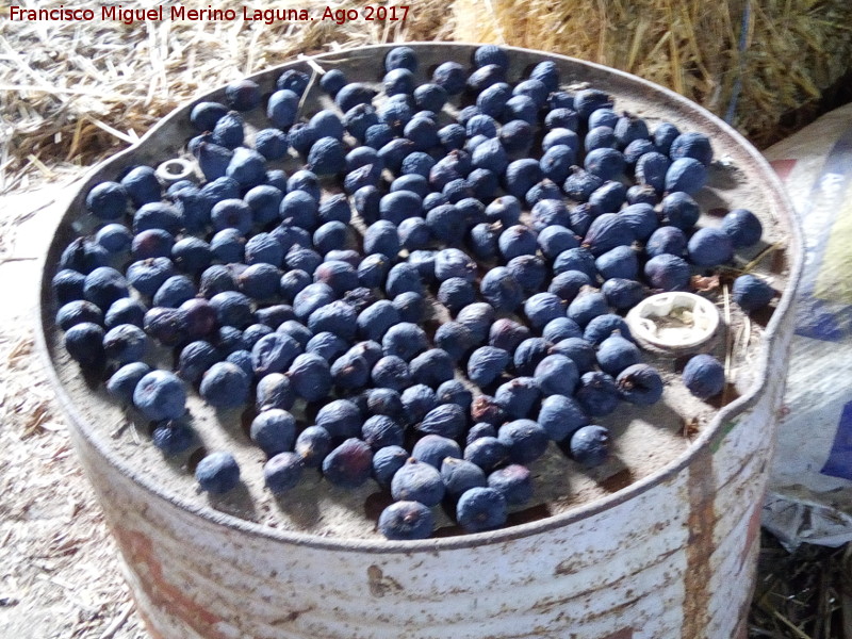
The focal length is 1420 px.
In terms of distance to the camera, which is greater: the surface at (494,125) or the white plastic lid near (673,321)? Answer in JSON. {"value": "surface at (494,125)"}
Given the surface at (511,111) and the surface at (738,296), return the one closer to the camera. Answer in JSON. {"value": "surface at (738,296)"}
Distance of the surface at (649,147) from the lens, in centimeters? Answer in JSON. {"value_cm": 129}
